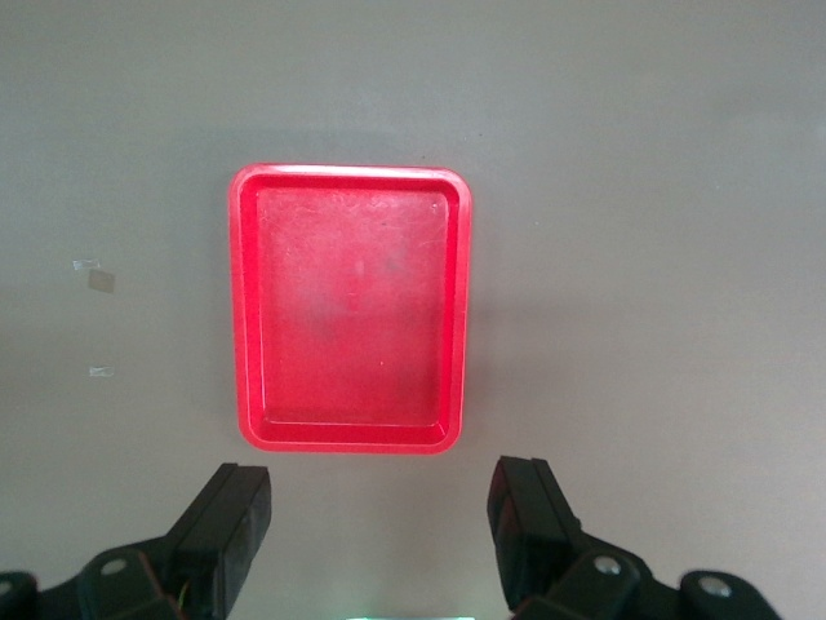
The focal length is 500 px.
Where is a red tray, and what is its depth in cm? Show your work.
Pixel: (351, 257)
Opposite edges: (343, 451), (351, 167)
Span in pixels = √((351 - 343)² + (451 - 167)²) = 284 px
True span ≈ 33.0 cm
Distance = focal length × true span / span in pixels = 500 × 33.0 / 284 = 58.1 cm
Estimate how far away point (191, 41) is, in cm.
53.7
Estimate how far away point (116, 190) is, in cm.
56.6
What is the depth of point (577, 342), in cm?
60.7
